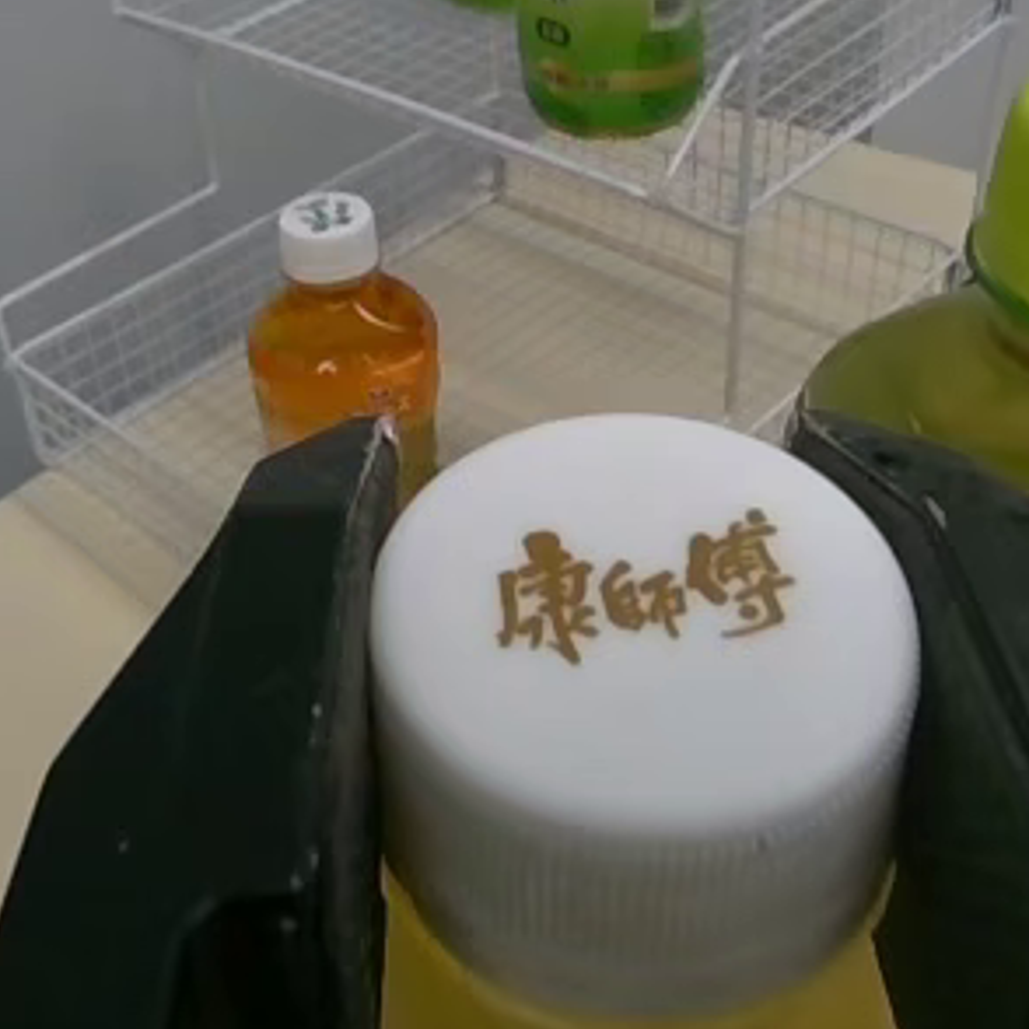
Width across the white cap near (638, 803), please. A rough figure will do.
3 centimeters.
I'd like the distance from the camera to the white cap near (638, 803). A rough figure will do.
7 centimeters.
